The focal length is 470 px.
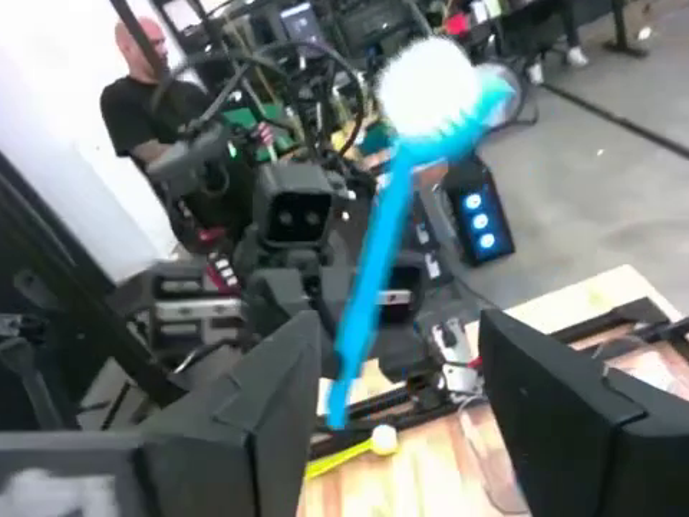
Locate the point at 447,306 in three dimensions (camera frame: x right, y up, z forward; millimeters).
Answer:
(428, -200, 1935)

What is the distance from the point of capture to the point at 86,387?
3.232 meters

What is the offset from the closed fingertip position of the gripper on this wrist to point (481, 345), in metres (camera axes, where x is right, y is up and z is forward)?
(0.016, -0.002, -0.003)

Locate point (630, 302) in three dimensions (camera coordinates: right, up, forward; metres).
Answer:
(0.469, -0.072, 0.741)

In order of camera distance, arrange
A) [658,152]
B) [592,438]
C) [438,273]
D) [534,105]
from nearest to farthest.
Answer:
[592,438]
[438,273]
[658,152]
[534,105]

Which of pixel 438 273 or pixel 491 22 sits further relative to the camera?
pixel 491 22

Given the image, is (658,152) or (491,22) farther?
(491,22)

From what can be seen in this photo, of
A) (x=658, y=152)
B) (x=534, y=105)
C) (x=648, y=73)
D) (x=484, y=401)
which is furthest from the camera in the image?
(x=534, y=105)

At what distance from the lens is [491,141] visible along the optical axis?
12.107 feet

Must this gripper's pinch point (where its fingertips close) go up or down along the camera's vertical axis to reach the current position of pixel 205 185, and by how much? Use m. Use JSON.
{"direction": "up", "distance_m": 0.068}

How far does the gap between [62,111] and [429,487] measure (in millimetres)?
3726

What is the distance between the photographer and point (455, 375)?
2.494 feet

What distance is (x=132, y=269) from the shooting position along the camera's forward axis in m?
3.730

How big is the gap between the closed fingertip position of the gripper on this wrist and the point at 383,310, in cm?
23.1

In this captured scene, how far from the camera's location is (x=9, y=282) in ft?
9.308

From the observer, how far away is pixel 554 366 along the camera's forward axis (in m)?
0.074

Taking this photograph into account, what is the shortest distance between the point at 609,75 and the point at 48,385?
4.340 metres

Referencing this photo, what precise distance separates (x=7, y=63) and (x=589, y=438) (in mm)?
4090

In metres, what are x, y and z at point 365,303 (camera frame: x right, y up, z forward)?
(0.010, -0.020, 0.212)

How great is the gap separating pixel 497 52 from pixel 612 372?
14.879 ft

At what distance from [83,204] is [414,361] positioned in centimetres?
350.7

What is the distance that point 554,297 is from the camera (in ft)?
2.755

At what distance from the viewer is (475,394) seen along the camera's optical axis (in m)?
0.726

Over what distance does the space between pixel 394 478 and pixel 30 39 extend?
383.4 cm

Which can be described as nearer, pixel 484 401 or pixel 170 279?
pixel 170 279

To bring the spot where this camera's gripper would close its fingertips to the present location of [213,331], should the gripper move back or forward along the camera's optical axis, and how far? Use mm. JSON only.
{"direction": "forward", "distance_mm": 173}

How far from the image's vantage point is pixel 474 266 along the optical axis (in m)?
2.419
